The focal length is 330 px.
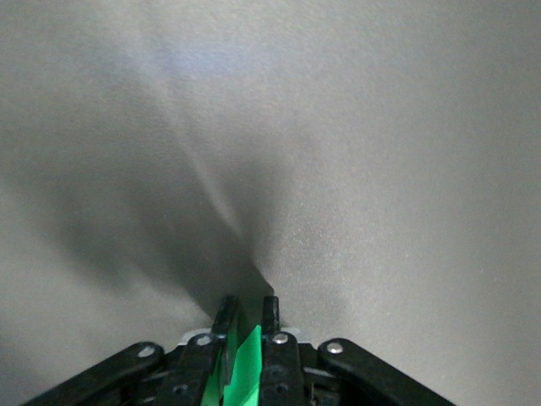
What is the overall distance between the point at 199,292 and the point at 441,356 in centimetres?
14.3

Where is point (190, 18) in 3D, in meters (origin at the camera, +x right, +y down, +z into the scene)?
(-0.029, -0.066, 0.114)

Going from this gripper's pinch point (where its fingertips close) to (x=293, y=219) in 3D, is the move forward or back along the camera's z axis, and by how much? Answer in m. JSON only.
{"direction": "back", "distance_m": 0.019}

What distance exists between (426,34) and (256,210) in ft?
0.315

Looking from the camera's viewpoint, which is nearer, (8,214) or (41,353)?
(8,214)

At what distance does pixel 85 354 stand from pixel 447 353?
19.3cm

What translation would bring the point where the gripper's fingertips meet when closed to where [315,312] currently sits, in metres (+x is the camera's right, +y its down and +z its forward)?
(0.032, -0.009, 0.000)

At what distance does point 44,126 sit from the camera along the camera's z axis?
120 millimetres

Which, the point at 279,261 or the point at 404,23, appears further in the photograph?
the point at 279,261

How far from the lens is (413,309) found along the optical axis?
17.2 cm

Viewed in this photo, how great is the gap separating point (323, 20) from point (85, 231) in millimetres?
125

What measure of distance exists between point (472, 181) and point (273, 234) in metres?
0.094

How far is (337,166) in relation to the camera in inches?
5.47

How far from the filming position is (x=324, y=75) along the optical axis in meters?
0.126

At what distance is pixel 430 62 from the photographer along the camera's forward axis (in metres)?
0.129

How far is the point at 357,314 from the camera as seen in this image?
0.168 metres

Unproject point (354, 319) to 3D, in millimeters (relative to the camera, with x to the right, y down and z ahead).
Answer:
(42, 58, 169)

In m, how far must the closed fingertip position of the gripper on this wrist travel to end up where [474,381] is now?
0.143

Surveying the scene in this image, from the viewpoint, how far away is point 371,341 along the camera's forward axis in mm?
176

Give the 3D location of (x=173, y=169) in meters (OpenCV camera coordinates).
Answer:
(-0.040, -0.015, 0.131)

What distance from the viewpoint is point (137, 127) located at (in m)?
0.124

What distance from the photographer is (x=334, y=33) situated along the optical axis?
12.1 centimetres

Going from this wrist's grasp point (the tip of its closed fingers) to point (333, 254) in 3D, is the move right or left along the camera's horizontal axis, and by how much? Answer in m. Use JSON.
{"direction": "right", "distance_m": 0.039}

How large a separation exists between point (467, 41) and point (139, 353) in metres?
0.167
